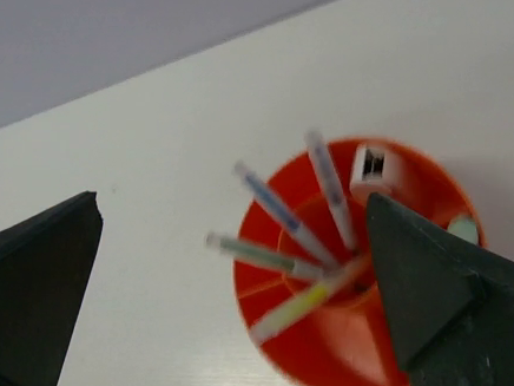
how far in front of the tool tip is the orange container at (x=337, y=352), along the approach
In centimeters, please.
1.1 centimeters
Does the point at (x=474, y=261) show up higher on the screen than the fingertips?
no
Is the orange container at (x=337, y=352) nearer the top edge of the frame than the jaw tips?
no
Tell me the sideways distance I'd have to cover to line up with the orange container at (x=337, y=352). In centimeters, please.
right: 6.4 centimeters
